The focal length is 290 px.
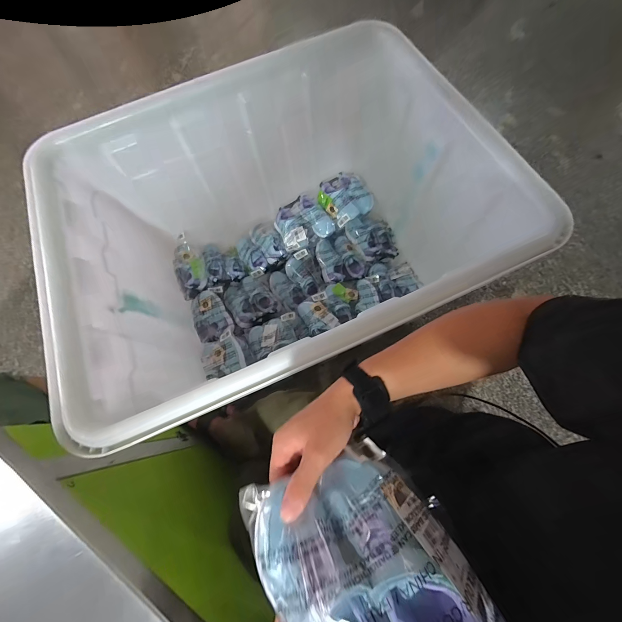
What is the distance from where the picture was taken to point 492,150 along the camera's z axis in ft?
1.85

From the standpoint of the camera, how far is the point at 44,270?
1.857 feet

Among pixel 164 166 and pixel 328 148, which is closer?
pixel 164 166

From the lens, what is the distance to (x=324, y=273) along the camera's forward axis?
1.05 m

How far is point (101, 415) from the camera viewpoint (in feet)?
1.63

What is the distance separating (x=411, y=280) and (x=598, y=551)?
800mm

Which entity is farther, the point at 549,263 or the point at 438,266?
the point at 549,263

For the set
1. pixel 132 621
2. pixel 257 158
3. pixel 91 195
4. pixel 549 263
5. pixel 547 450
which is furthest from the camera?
pixel 549 263

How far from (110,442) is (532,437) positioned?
0.64 metres

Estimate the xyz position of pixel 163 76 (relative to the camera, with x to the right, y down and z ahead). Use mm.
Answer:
(-903, -1441, 1760)

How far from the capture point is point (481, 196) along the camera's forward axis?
61.5 cm

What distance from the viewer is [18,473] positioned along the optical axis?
40.0 cm

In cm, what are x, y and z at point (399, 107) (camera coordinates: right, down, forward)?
(22.8, -52.4, 73.8)

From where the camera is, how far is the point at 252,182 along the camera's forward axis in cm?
96.6

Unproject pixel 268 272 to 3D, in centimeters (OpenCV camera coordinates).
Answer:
(-15.7, -14.2, 105.9)

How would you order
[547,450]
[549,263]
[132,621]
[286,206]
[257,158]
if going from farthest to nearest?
[549,263] → [286,206] → [257,158] → [547,450] → [132,621]

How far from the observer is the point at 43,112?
1.66 meters

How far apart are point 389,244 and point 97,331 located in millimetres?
914

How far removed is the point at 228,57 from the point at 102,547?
2350 mm

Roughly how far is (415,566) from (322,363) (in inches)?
34.93

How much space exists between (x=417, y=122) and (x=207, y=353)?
0.89m

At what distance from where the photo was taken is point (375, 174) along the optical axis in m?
0.94

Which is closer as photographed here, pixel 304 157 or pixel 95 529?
pixel 95 529
